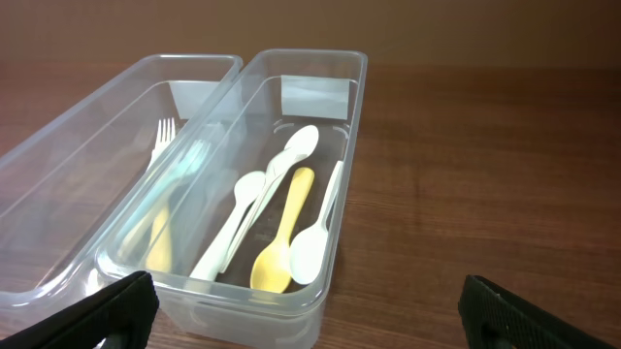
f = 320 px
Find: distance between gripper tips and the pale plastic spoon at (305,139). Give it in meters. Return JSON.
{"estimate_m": 0.297}
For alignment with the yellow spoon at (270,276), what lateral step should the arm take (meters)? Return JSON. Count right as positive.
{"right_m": -0.031}
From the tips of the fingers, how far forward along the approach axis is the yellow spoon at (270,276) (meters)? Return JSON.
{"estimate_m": 0.123}
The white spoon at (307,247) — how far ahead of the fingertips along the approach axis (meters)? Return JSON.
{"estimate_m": 0.149}
